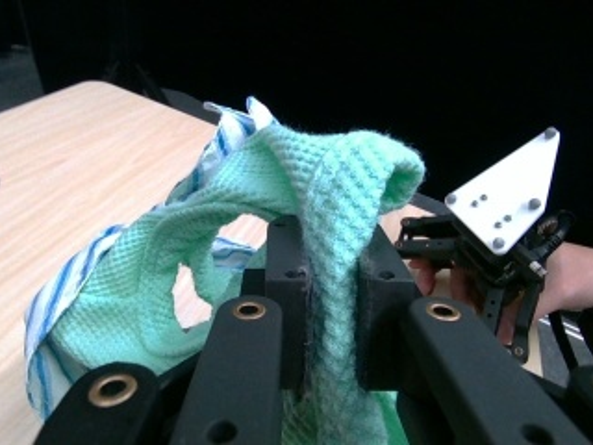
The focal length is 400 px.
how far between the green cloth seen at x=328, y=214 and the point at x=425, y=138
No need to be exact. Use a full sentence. The segment joining the green cloth seen at x=328, y=214 and the point at x=425, y=138 has a length of 1.10 meters.
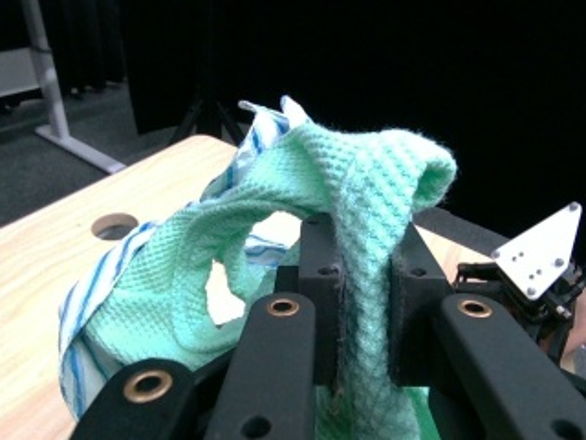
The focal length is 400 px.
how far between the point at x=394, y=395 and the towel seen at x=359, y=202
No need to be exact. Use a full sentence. The segment joining the point at x=394, y=395 and the towel seen at x=359, y=202 has a length of 0.04 meters.
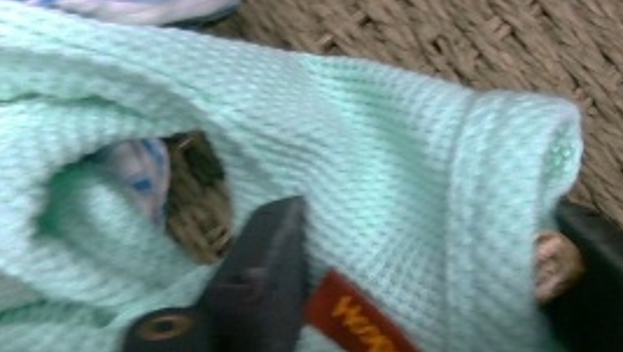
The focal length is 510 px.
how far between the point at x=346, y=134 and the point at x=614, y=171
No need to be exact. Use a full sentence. The segment joining the point at x=346, y=134 and the point at x=614, y=171 has a length of 0.06 meters.
